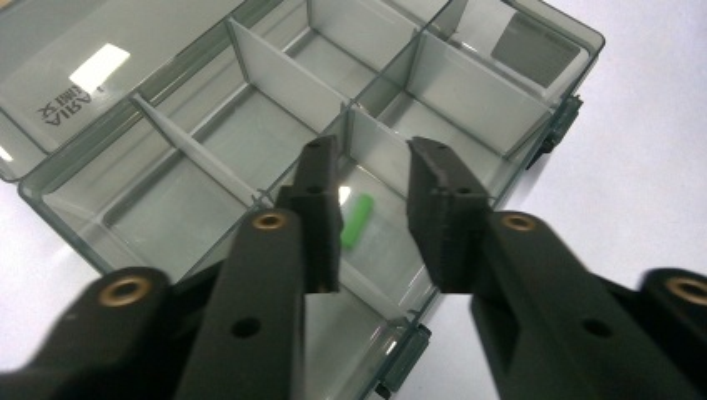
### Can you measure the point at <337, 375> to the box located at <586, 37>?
I get 17.7 cm.

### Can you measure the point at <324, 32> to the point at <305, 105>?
I get 5.9 cm.

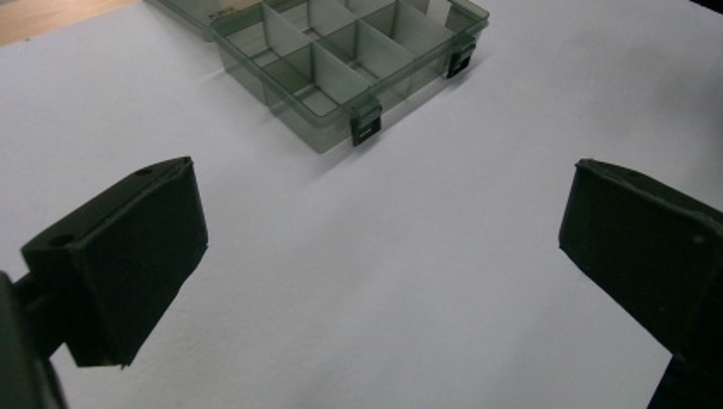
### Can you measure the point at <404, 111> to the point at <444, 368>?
I get 19.6 cm.

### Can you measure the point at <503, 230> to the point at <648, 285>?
I get 18.8 cm.

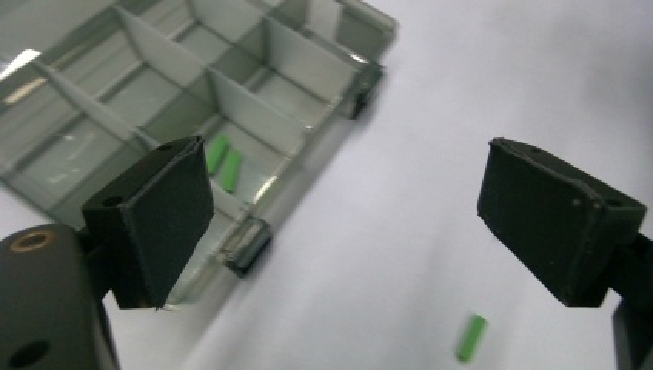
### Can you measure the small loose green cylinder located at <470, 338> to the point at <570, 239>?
I get 13.6 cm.

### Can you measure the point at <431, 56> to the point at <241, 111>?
I get 15.6 cm.

